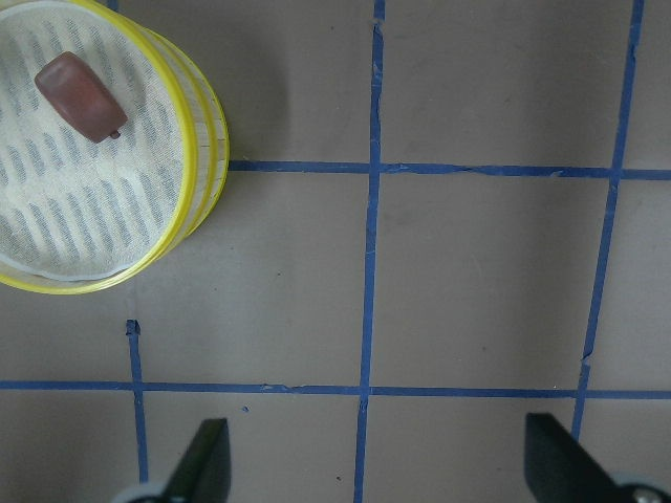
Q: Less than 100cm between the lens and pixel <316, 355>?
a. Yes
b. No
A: a
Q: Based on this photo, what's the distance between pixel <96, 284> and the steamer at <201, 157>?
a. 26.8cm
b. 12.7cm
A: b
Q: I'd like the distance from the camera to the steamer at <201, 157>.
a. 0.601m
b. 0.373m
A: b
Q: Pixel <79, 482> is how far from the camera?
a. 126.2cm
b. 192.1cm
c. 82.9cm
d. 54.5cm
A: d
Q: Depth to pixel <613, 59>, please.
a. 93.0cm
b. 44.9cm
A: b
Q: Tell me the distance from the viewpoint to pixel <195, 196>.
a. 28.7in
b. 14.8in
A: b
